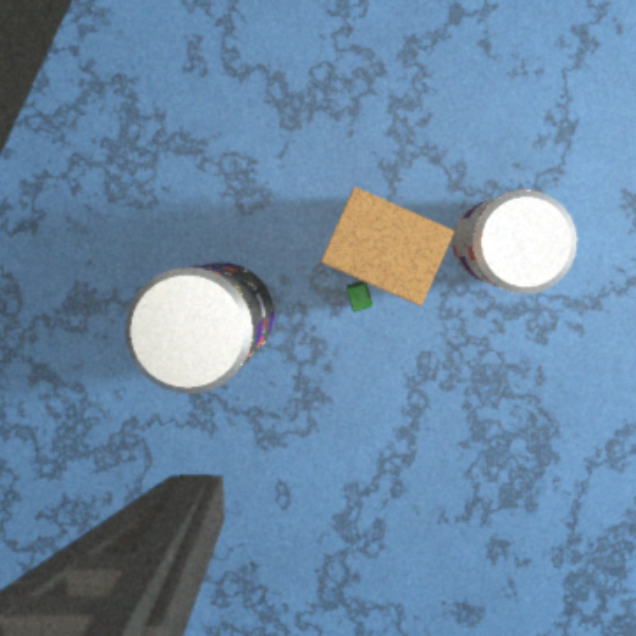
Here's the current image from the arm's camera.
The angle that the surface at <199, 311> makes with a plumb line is 90 degrees.
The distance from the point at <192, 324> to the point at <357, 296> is 4.3 inches.
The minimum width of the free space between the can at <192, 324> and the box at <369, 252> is 1.8 inches.
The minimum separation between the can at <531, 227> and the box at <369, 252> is 0.4 inches.
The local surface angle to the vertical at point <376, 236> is 90 degrees.
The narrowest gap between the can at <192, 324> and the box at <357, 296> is 1.9 inches.
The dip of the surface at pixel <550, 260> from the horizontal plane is 0 degrees.
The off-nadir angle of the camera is 6 degrees.
